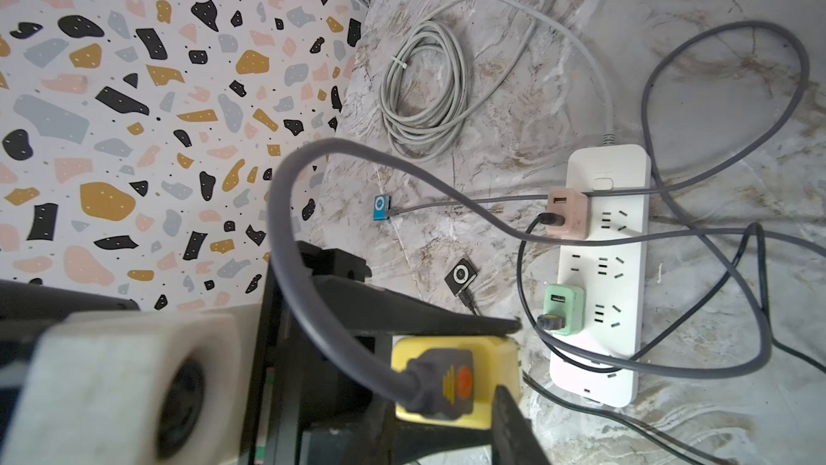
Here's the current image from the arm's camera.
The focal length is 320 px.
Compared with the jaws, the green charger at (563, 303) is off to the right.
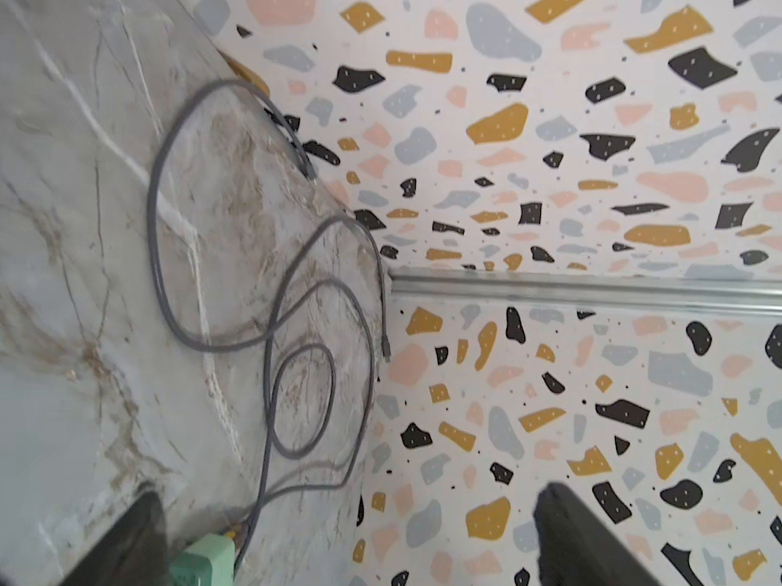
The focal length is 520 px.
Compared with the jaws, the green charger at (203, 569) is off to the left.
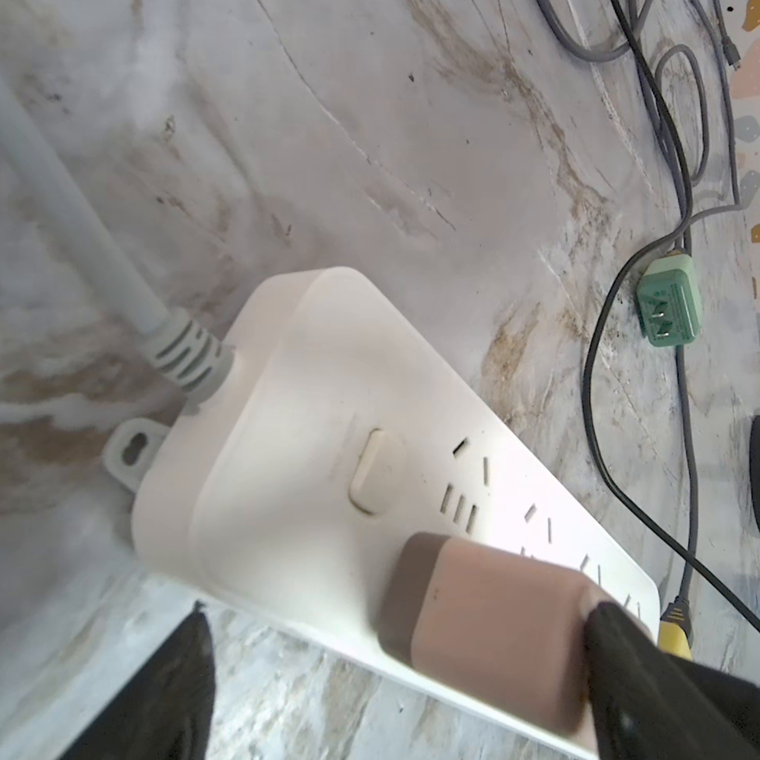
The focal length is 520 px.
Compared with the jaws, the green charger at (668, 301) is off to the right.
